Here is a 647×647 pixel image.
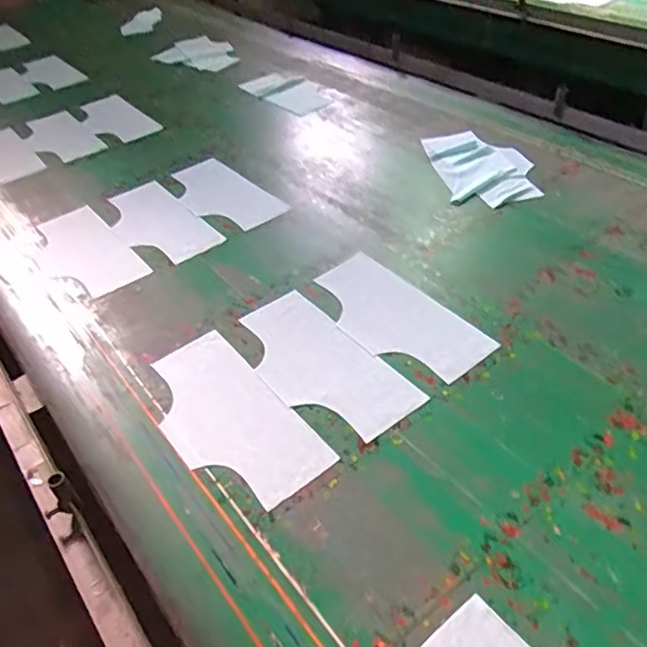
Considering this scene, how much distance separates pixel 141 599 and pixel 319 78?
152.4 centimetres

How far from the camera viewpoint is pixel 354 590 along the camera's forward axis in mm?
599

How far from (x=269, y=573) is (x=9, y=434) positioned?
0.42 metres

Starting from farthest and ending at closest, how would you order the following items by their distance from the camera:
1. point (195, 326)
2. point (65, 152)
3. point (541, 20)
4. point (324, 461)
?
point (541, 20) → point (65, 152) → point (195, 326) → point (324, 461)

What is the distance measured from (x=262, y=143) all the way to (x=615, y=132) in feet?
2.69

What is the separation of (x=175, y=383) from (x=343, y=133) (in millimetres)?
881

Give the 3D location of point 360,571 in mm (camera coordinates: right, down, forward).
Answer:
(39, 260, 613)

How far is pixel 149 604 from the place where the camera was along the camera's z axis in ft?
2.07

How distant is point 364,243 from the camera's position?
1074 mm

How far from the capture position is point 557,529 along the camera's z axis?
0.64 metres

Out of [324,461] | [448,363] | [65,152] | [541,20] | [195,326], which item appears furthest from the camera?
[541,20]

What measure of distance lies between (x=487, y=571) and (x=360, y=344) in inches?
14.29

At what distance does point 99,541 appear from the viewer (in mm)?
673

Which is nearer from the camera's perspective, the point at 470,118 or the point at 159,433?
the point at 159,433

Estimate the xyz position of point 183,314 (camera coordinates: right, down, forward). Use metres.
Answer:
(-0.227, -0.015, 0.948)

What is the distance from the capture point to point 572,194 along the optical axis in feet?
3.70

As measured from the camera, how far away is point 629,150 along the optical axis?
3.965 ft

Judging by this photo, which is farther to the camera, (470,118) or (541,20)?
(541,20)

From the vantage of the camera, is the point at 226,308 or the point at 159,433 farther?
the point at 226,308

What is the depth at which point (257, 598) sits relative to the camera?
24.00 inches

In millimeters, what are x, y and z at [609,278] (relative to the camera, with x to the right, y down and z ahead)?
(459, -72, 939)

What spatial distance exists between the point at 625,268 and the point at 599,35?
4.271ft

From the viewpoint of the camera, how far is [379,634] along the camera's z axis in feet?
1.87
